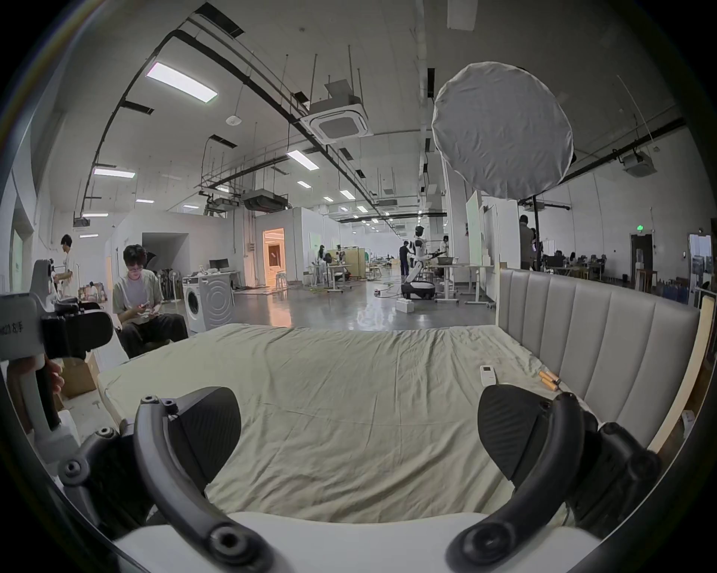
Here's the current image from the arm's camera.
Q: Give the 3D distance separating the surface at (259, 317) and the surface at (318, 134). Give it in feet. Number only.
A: 11.5
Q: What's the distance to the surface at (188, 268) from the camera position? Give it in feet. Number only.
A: 17.2
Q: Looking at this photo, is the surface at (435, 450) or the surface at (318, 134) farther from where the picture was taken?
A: surface at (318, 134)
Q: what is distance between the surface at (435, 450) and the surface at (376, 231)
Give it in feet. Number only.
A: 23.4
